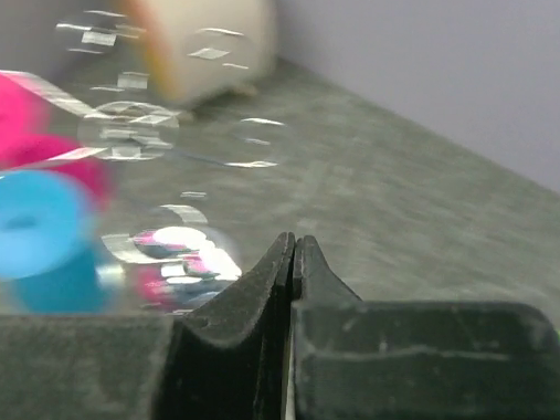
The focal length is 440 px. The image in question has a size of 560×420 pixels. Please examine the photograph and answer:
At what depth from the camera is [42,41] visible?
2.419 ft

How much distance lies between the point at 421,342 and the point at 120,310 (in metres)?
0.618

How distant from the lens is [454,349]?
32mm

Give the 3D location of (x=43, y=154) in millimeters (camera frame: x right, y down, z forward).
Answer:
(-183, -44, 349)

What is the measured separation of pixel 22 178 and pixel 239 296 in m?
0.263

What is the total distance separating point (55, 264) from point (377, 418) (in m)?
0.292

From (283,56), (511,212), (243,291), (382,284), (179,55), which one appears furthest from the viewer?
(283,56)

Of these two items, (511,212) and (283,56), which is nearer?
(511,212)

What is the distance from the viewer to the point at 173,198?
2.231ft

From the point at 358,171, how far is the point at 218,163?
232mm

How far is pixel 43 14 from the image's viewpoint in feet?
2.343

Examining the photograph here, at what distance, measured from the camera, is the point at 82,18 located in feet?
2.551

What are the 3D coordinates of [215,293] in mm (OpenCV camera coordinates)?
(-84, 110, 592)

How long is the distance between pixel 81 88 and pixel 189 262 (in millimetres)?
399

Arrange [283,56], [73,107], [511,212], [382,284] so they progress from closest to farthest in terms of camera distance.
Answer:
[382,284] → [511,212] → [73,107] → [283,56]

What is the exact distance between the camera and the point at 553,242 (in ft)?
2.196

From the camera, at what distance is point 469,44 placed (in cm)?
59.1

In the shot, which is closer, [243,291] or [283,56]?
[243,291]

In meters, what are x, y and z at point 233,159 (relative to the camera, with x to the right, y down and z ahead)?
(-0.075, -0.083, 0.719)

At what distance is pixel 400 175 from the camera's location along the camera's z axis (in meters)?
0.719

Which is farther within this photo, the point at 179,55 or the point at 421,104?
the point at 421,104

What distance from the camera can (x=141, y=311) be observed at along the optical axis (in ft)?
1.961
